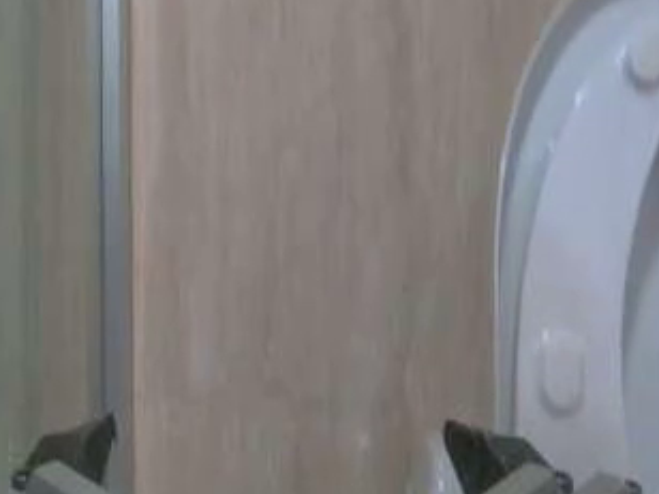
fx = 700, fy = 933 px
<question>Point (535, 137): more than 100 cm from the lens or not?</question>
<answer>No.</answer>
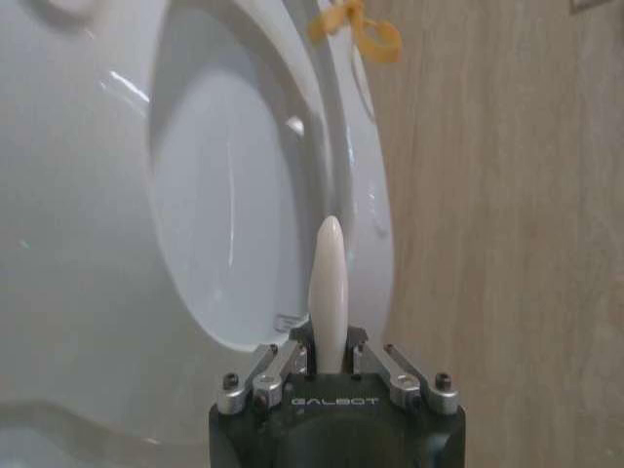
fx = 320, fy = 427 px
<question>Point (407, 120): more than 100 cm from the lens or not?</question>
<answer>No.</answer>
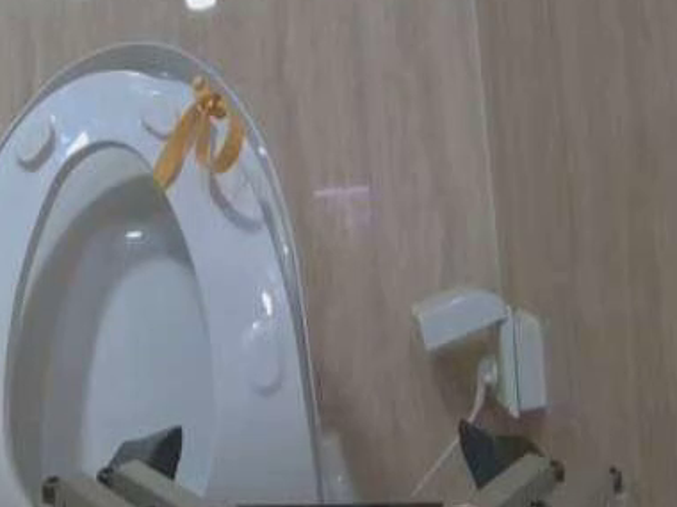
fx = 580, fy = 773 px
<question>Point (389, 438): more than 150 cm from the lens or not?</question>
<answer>No.</answer>
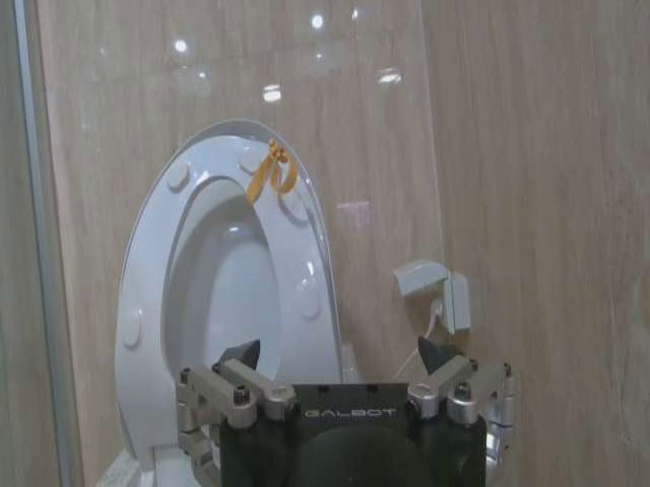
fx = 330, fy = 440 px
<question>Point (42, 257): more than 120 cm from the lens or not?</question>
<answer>No.</answer>
